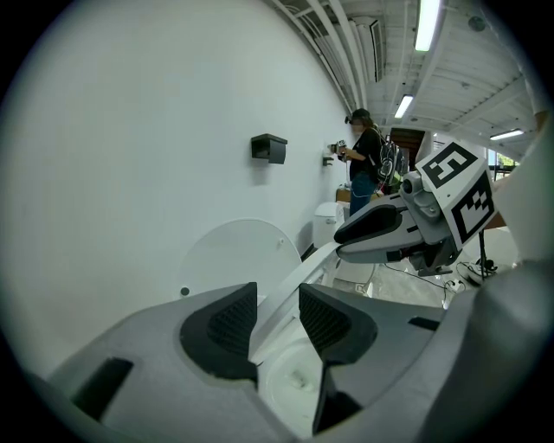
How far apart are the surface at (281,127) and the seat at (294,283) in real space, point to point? roughly 90.3 cm
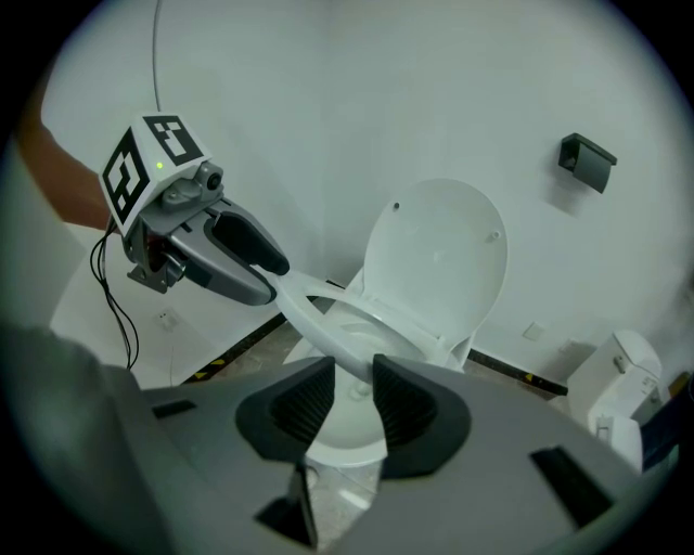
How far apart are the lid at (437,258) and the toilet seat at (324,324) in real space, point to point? roughly 35.9 cm
